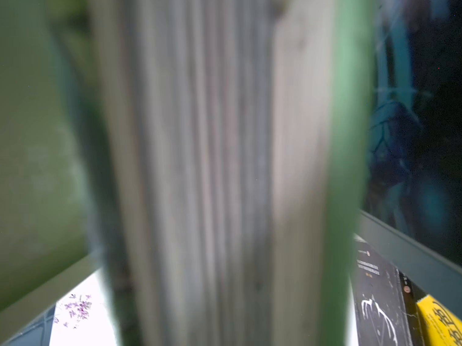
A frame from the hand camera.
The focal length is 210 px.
To line the gripper up with the yellow label near column 448, row 332 in its own frame, it must move 12.7 cm down.
Moving straight along its axis, the tool tip reaches the level of the yellow label near column 448, row 332 after 4.2 cm.
Measured against the claw, the yellow label near column 448, row 332 lies right.
